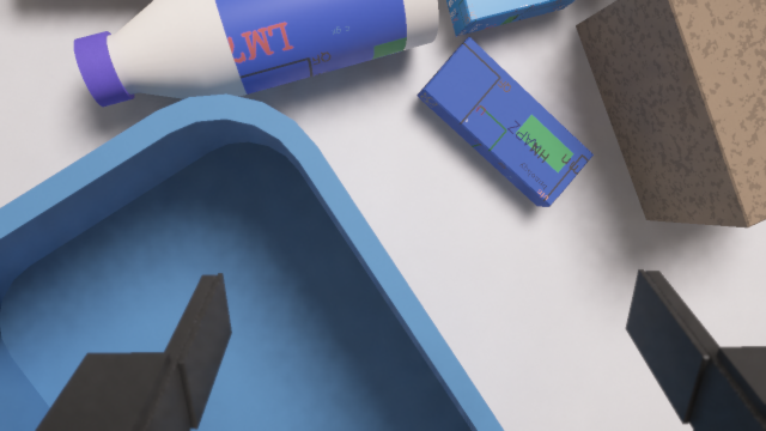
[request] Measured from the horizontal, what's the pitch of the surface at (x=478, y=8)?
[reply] 0 degrees
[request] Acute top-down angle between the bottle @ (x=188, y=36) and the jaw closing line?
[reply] 17 degrees
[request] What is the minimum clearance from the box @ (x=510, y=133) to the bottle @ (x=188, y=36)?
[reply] 12 millimeters
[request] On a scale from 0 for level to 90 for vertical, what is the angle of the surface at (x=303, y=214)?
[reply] 0 degrees
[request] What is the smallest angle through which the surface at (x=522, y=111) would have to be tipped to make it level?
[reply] 0 degrees
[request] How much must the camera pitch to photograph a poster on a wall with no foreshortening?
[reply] 82 degrees
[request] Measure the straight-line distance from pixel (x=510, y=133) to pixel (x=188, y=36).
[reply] 156 millimeters
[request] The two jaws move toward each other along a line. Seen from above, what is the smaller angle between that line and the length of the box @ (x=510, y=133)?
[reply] 42 degrees
